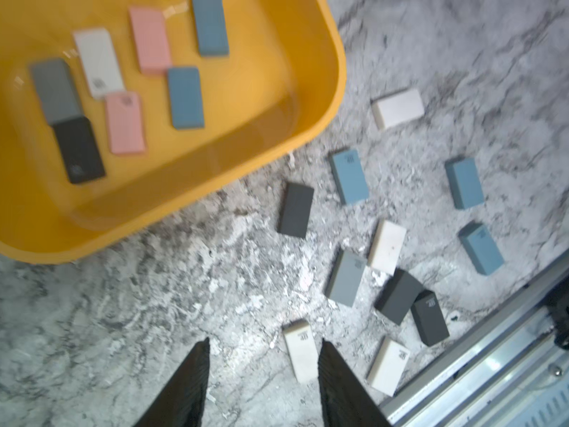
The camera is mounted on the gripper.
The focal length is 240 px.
[request] Is a left pan the correct fix for the white eraser at (398, 109) being off-centre?
[reply] no
[request] If the white eraser at (398, 109) were nudged slightly to the left in the image, would the gap between it and the slate-blue rectangular rubber eraser at (182, 76) in the photo shrink?
[reply] yes
[request] One statement says the slate-blue rectangular rubber eraser at (182, 76) is right of the image centre; another says it is left. Which should be rejected, the second or the first?
[reply] the first
